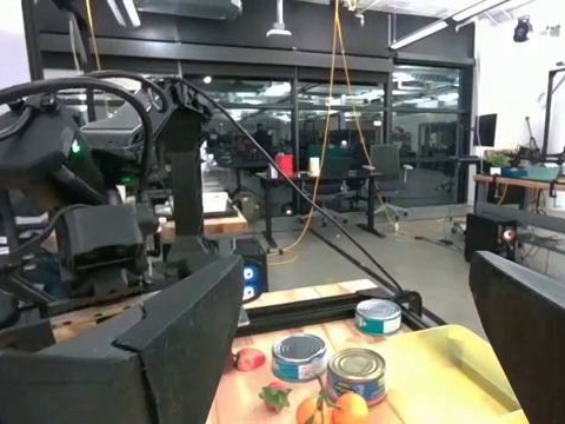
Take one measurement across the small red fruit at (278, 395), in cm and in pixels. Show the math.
Real span: about 3.7 cm
Opposite edges: (263, 403), (291, 389)
Span in the image = sqrt((291 - 263)^2 + (403 - 389)^2) = 31 px
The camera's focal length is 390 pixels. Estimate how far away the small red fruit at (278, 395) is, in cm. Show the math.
Depth = focal length * real span / span in the image = 390 * 3.7 / 31 = 46.5 cm
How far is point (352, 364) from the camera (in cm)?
51.8
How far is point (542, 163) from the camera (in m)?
3.459
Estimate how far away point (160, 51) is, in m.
4.296
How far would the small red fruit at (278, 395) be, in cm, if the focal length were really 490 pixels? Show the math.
Depth = focal length * real span / span in the image = 490 * 3.7 / 31 = 58.5 cm
